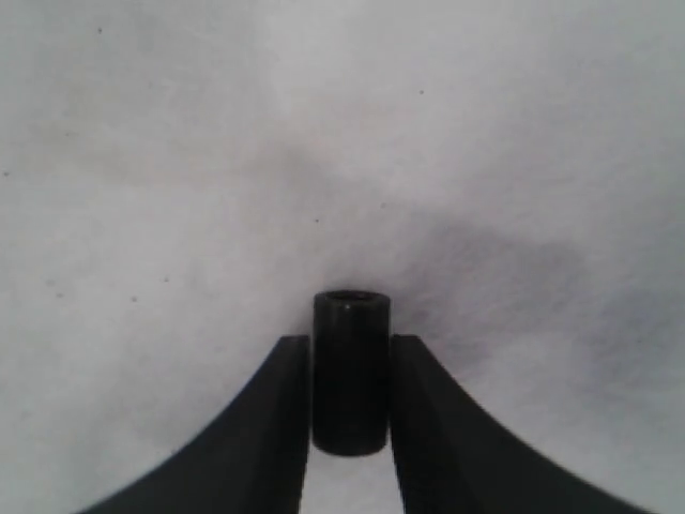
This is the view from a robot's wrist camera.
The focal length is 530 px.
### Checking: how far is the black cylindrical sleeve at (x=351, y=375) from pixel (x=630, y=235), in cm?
about 8 centimetres

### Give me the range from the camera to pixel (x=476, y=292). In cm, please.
about 13 centimetres

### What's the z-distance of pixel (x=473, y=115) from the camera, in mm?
about 126 millimetres

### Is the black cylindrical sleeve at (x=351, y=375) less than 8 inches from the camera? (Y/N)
Y

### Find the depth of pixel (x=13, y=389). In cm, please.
about 12 centimetres

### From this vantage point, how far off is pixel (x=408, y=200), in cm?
about 13 centimetres

